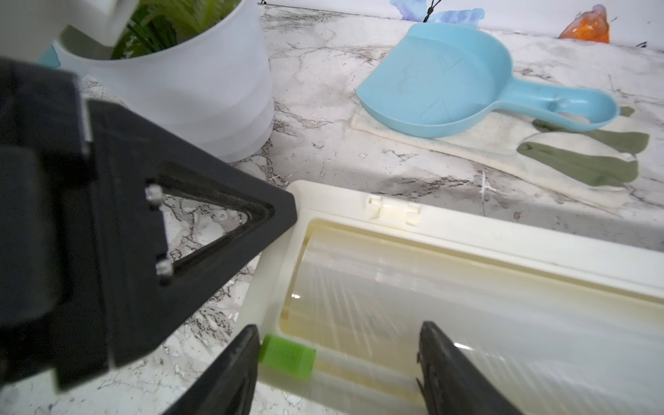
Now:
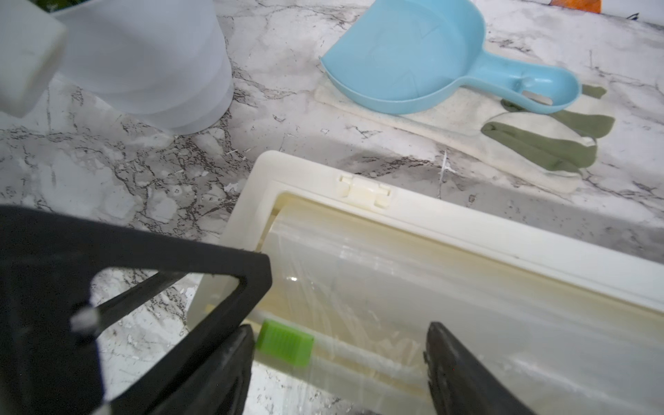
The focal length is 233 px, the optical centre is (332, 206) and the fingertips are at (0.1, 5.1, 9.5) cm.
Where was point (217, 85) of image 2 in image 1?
[263, 118]
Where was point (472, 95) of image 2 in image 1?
[504, 118]
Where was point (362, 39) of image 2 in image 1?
[392, 73]
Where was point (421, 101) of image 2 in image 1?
[455, 125]
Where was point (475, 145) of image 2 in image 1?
[515, 164]
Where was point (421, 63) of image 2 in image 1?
[450, 92]
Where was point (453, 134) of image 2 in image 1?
[490, 154]
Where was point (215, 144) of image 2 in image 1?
[258, 170]
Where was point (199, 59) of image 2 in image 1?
[251, 94]
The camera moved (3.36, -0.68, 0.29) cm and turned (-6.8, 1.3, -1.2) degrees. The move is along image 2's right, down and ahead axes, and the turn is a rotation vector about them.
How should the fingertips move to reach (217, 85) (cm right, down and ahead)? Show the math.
In image 1: (263, 118)
Lens distortion: small
Without the rotation = (263, 118) rotated by (6.8, -1.3, 1.2) degrees = (255, 82)
Parallax in x = 255 - 217 = 38 px
Pixels from centre = 255 - 332 = -77 px
Depth = (focal length * move right - pixels from centre * move ahead) / parallax = (233 * 3.36 - (-77) * 0.29) / 38 = (782.88 - (-22.33)) / 38 = 805.21 / 38 = 21.2 cm
Right of the camera ≈ -10.5 cm
Down from the camera ≈ -10.2 cm
From the fingertips = (right, down, depth) - fingertips = (-10.5, -10.2, 21.2) - (0.1, 5.1, 9.5) = (-10.6, -15.3, 11.7) cm
Between the fingers? no
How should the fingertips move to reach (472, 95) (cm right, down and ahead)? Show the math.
In image 1: (504, 118)
Lens distortion: small
Without the rotation = (504, 118) rotated by (6.8, -1.3, 1.2) degrees = (507, 90)
Parallax in x = 507 - 472 = 35 px
Pixels from centre = 507 - 332 = 175 px
Depth = (focal length * move right - pixels from centre * move ahead) / parallax = (233 * 3.36 - 175 * 0.29) / 35 = (782.88 - 50.75) / 35 = 732.13 / 35 = 20.9 cm
Right of the camera ≈ 12.6 cm
Down from the camera ≈ -9.3 cm
From the fingertips = (right, down, depth) - fingertips = (12.6, -9.3, 20.9) - (0.1, 5.1, 9.5) = (12.5, -14.4, 11.4) cm
Between the fingers? no
